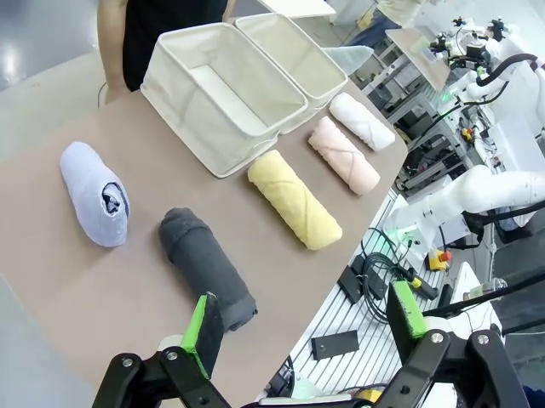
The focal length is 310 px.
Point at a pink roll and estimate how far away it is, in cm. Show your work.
Position in the image: (328, 140)
Edge pixels: (317, 128), (372, 188)
Size in the image = √((372 − 317)² + (188 − 128)²) = 81 px
True size ≈ 21.0 cm
Depth = focal length × true size ÷ size in the image = 310 × 21.0 ÷ 81 = 80.4 cm
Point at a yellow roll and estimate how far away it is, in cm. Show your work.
Position in the image: (312, 224)
Edge pixels: (257, 159), (329, 244)
Size in the image = √((329 − 257)² + (244 − 159)²) = 111 px
True size ≈ 21.7 cm
Depth = focal length × true size ÷ size in the image = 310 × 21.7 ÷ 111 = 60.6 cm
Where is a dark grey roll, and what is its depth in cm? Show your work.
Position in the image: (192, 246)
Edge pixels: (168, 212), (243, 324)
Size in the image = √((243 − 168)² + (324 − 212)²) = 135 px
True size ≈ 20.5 cm
Depth = focal length × true size ÷ size in the image = 310 × 20.5 ÷ 135 = 47.1 cm
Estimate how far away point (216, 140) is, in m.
0.534
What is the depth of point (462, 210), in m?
0.858
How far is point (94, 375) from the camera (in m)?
0.349
